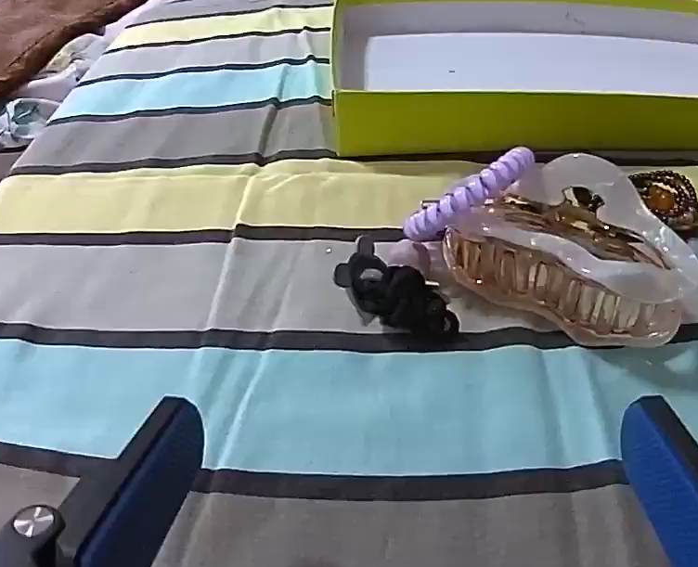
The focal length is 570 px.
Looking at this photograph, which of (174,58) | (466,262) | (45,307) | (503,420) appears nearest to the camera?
(503,420)

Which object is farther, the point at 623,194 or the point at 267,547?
the point at 623,194

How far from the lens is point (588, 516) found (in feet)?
0.451

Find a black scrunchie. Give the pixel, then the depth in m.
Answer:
[395, 294], 0.179 m

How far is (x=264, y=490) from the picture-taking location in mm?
152

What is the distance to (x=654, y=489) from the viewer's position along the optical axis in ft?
0.295

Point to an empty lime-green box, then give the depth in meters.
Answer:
(567, 132), 0.243 meters

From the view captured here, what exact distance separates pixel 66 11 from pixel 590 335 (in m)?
0.687

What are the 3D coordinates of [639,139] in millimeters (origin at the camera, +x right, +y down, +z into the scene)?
(140, -69, 245)

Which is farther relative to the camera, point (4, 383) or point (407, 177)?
point (407, 177)

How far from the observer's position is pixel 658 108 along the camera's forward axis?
0.230 metres

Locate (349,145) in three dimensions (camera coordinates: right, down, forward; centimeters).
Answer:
(0.0, -6.2, 25.0)

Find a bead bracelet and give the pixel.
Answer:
(669, 197)

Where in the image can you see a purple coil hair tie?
[474, 189]

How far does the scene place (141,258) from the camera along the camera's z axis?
22.1 centimetres

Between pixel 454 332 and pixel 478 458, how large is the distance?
4.5cm

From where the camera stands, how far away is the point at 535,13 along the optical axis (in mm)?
338

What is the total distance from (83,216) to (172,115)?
0.281ft

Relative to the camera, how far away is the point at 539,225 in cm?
17.5

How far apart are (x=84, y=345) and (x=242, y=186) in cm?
9.9

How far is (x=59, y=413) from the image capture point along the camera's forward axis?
0.172m
